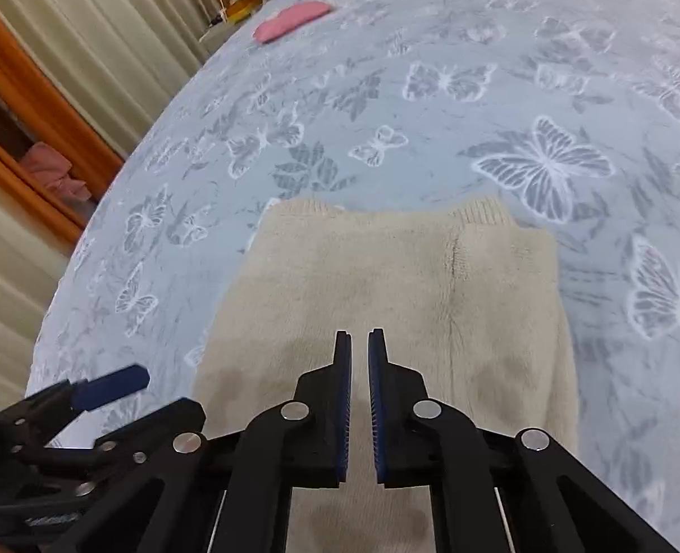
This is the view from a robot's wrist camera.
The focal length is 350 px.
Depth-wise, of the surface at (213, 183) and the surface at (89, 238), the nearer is the surface at (213, 183).
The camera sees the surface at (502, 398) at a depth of 157 mm.
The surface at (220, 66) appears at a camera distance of 890 mm.
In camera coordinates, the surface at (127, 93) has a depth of 1282 mm.
